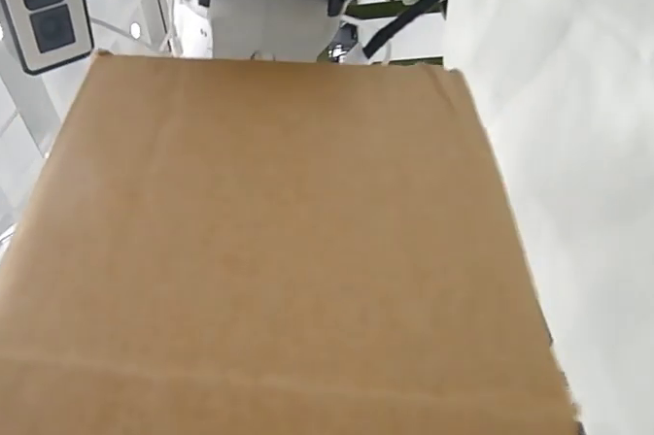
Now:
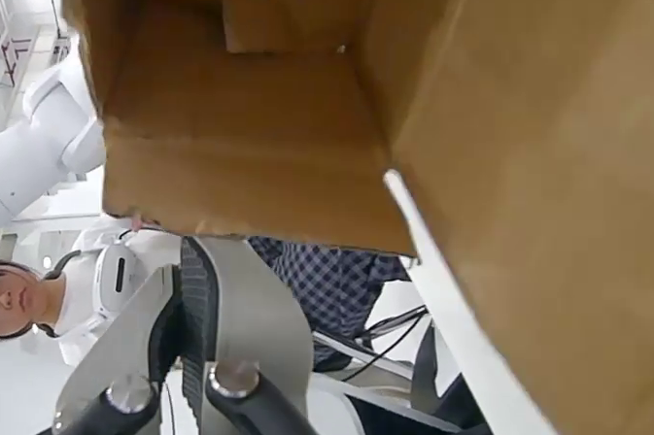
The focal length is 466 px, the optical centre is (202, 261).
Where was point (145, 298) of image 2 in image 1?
moved
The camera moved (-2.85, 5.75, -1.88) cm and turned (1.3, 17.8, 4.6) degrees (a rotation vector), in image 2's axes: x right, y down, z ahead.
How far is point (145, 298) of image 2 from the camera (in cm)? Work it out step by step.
In image 1: it moved, so can't triangulate
Depth ≈ 11.0 cm
